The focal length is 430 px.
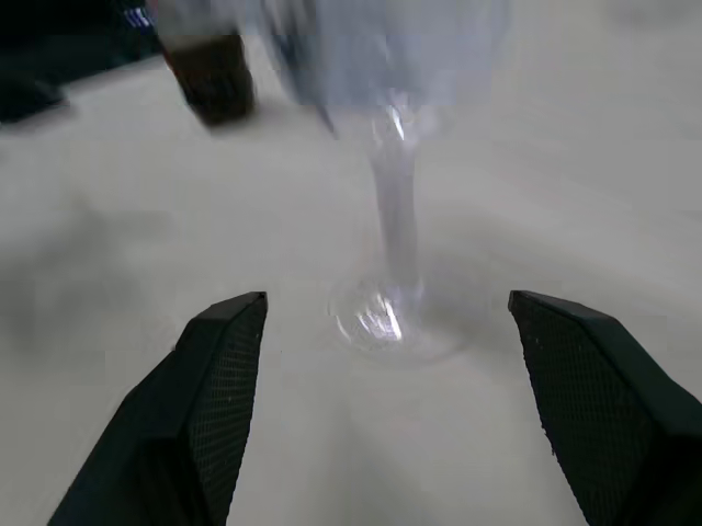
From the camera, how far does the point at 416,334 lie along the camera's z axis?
0.681 ft

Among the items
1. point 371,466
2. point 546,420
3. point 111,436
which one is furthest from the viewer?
point 371,466

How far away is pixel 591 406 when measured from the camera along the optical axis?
0.231ft

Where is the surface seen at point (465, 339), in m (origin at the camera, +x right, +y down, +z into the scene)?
(0.059, 0.034, 0.201)

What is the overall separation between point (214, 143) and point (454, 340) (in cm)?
31.4

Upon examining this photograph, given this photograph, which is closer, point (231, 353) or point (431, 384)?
point (231, 353)

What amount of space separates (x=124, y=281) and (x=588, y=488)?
0.884 feet

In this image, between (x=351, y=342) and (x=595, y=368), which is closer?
(x=595, y=368)

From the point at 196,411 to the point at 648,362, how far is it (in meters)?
0.068

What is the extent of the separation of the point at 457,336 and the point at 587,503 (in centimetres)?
13.3

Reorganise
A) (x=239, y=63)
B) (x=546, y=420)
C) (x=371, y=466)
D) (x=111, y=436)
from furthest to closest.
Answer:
(x=239, y=63), (x=371, y=466), (x=546, y=420), (x=111, y=436)

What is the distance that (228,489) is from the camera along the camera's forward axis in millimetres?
72

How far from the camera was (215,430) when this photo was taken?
67 millimetres

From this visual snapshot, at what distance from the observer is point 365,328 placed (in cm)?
21.4

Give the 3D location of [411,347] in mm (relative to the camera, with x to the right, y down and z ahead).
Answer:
(34, 38, 202)

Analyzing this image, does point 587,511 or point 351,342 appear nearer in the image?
point 587,511

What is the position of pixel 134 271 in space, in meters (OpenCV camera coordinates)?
(-0.130, 0.003, 0.281)

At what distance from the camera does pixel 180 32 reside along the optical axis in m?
0.382

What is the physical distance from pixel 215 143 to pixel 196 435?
39.4 centimetres

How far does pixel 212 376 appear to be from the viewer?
6.6cm

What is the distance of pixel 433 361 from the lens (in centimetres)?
19.3

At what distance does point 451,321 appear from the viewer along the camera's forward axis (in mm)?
210

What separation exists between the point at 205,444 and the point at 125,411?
12mm
